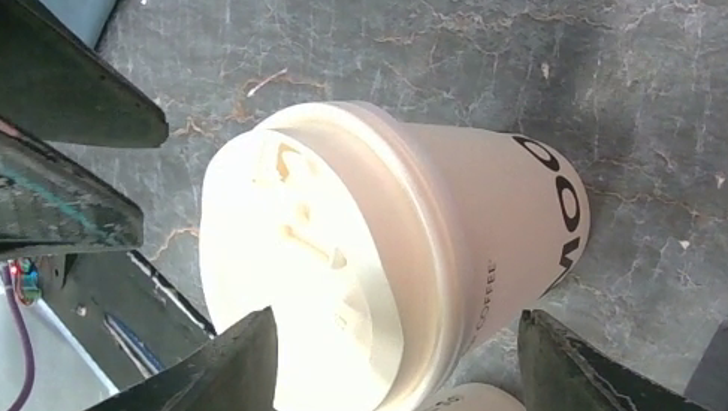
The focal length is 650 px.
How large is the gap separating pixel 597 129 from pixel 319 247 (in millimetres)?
126

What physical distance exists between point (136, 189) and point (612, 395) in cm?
40.1

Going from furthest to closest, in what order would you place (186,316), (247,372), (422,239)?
(186,316), (422,239), (247,372)

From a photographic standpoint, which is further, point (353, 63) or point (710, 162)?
point (353, 63)

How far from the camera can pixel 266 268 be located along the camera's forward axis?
0.557ft

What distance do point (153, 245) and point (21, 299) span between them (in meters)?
0.199

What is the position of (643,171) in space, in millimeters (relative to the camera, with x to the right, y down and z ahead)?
(97, -12, 219)

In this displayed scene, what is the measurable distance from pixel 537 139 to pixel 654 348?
0.088 metres

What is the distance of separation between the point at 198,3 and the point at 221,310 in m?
0.238

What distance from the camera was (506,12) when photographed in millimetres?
247

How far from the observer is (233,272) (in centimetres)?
18.0

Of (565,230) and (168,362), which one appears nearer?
(565,230)

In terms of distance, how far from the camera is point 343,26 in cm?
30.2

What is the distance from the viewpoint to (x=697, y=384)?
0.692 ft

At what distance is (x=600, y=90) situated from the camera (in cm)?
22.6

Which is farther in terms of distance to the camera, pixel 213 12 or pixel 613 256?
pixel 213 12

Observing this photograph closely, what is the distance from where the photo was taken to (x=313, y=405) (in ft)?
0.543

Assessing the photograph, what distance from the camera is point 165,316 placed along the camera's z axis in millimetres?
441

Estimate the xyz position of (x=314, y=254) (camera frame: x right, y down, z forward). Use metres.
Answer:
(-0.011, 0.012, 0.154)

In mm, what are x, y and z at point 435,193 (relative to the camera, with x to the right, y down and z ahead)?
(16, -2, 143)

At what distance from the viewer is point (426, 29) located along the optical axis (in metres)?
0.272

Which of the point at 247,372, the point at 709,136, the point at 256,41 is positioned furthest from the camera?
the point at 256,41

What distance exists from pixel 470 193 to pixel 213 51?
0.247 meters
